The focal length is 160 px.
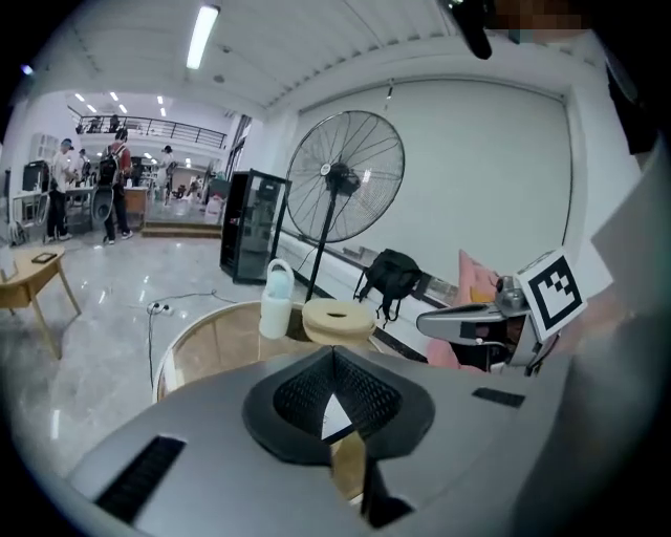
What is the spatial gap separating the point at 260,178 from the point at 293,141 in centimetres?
173.8

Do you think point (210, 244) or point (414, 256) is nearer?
point (414, 256)

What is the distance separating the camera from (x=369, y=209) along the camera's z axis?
767mm

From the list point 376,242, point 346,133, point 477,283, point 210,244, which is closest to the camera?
point 477,283

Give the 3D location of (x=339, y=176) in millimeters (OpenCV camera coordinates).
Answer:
(29, -523, 820)

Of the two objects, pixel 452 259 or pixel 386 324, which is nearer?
pixel 452 259

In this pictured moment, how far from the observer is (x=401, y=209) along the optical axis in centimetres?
127.9

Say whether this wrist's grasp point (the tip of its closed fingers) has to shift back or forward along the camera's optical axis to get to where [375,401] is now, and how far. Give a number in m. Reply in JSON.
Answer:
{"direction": "back", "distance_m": 0.042}

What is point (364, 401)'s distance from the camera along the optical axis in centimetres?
7.4

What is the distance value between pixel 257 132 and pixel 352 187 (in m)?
3.733

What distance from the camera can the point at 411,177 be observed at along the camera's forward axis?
3.874ft

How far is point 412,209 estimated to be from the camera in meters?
1.214

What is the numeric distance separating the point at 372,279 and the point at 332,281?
0.463m

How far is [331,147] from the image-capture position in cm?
79.0

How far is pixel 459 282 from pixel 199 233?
343.8 cm

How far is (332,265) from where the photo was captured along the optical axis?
156.8 centimetres

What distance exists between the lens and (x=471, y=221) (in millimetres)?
932

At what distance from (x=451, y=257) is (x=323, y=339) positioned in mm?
1157

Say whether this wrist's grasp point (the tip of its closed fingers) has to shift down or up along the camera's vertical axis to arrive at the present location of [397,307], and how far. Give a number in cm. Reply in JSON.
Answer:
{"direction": "down", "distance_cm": 25.5}

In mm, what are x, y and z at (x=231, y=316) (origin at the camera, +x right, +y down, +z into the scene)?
(-334, 153, 452)

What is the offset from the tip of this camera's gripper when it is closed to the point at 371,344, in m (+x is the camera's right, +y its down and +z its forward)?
(0.122, 0.208, 0.401)

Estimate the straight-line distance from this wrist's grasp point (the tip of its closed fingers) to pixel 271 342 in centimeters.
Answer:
39.4

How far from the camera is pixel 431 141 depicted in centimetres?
100.9

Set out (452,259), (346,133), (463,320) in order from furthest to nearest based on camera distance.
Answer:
(452,259), (346,133), (463,320)

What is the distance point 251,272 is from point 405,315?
4.882 ft

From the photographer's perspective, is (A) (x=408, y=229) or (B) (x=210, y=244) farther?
(B) (x=210, y=244)

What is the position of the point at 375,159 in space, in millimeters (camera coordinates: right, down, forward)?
(218, -571, 717)
